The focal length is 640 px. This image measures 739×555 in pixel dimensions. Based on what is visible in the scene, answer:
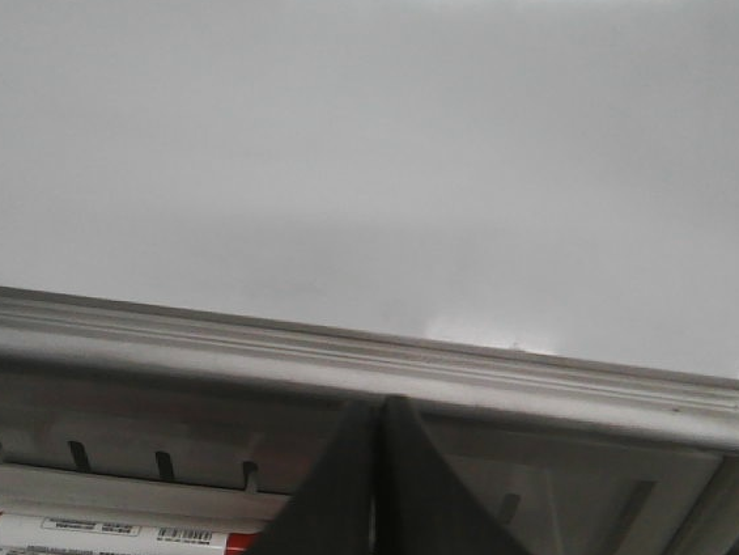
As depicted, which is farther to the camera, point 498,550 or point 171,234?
point 171,234

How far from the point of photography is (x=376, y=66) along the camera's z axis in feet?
0.715

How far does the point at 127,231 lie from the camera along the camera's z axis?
8.44 inches

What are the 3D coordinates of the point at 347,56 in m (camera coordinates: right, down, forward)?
(-0.008, -0.075, 0.219)

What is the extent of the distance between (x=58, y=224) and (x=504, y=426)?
0.158 m

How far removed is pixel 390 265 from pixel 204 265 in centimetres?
6.0

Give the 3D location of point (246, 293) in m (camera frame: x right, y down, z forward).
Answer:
(-0.039, 0.005, 0.205)

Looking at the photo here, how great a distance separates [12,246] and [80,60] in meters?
0.067

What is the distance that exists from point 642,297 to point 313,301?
104 millimetres

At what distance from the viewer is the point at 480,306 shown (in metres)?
0.202

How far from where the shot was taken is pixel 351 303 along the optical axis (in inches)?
8.01

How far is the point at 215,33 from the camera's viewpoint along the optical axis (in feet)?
0.725

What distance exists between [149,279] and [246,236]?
0.109 ft

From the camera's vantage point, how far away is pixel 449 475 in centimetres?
8.6

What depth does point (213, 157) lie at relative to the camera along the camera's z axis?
0.718ft

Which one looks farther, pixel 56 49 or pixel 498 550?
pixel 56 49

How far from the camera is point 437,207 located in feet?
0.692

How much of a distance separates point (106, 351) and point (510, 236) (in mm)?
131

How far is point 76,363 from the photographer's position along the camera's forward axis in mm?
200

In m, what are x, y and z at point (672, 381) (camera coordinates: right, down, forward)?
(0.094, 0.032, 0.197)
